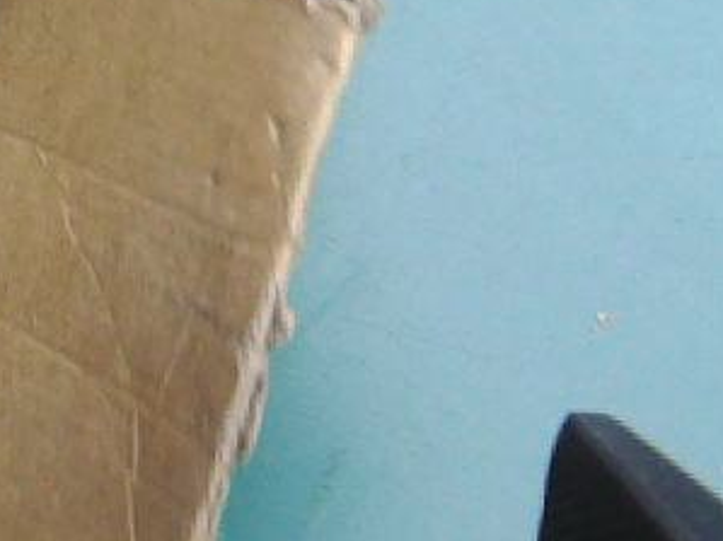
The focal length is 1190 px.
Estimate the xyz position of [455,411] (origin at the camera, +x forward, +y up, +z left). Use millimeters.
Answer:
(341, -39, -25)

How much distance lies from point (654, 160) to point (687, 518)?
264mm

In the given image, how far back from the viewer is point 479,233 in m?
0.346

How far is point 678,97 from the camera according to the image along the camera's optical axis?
0.357 m

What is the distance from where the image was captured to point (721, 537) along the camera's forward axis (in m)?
0.100

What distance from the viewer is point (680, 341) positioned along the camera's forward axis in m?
0.352

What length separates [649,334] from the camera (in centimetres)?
35.1

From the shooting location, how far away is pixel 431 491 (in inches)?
13.34

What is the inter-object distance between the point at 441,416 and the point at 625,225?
7.6 centimetres

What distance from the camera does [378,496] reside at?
1.103ft

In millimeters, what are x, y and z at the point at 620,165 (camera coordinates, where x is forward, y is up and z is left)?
(353, 31, -73)

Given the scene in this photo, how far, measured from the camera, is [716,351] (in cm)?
35.4

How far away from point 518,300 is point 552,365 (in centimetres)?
2.0

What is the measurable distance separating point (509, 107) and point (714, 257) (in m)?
0.071

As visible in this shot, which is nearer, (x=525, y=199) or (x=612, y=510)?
(x=612, y=510)

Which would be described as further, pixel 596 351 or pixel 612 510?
pixel 596 351

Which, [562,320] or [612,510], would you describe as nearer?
[612,510]

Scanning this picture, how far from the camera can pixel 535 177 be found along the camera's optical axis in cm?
34.9

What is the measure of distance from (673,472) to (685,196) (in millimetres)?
257

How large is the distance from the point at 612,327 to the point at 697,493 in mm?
244

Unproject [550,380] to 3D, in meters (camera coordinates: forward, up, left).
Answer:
(0.346, -0.030, -0.052)
